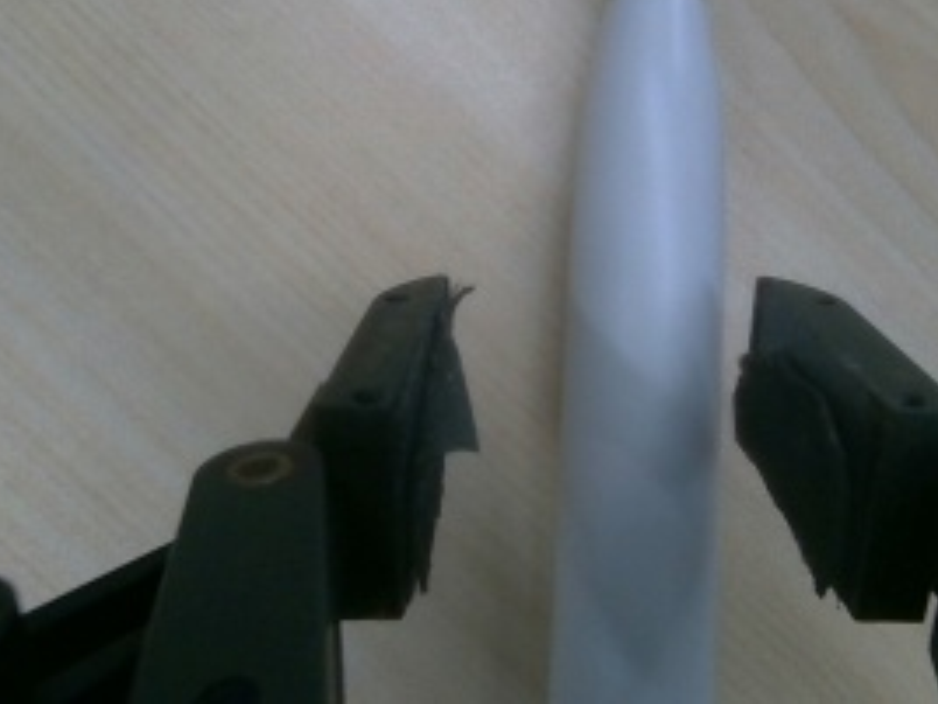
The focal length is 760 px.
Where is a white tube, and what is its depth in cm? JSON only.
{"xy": [638, 534], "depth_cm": 11.5}
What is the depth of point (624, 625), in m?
0.112
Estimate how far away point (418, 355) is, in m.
0.081
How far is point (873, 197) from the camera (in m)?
0.144
